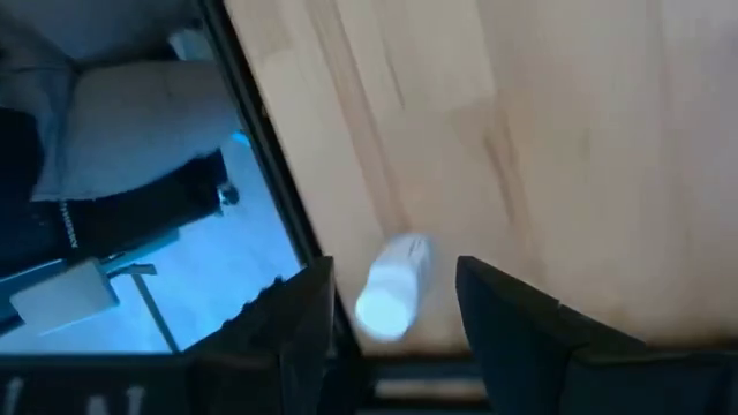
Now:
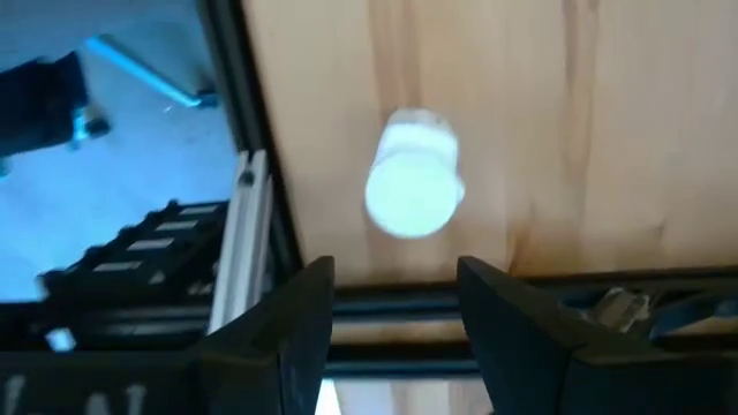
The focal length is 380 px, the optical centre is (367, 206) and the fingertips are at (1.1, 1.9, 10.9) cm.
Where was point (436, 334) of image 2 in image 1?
[456, 394]
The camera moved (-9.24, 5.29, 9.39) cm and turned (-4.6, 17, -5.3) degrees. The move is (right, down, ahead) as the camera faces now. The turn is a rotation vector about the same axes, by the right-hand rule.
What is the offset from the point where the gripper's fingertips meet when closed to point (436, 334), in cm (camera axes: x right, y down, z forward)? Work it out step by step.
Same point in image 1: (456, 394)
Lens distortion: small
Without the rotation = (456, 394) rotated by (4.6, -17, 5.3) degrees = (325, 356)
Disparity in x = 325 - 436 = -111 px
Pixels from centre = 325 - 367 = -42 px
Depth = (focal length * move right - pixels from centre * move ahead) / disparity = (380 * (-9.24) - (-42) * 9.39) / (-111) = (-3511.2 - (-394.38)) / (-111) = -3116.82 / (-111) = 28.1 cm
Right of the camera = (x - centre x) * depth / focal length = (436 - 367) * 28.1 / 380 = 5.1 cm
Down from the camera = (y - centre y) * depth / focal length = (334 - 206) * 28.1 / 380 = 9.5 cm
Offset = (right, down, depth) - fingertips = (5.1, 9.5, 28.1) - (1.1, 1.9, 10.9) = (4.0, 7.6, 17.2) cm
Would closing now pinch that exact spot? no
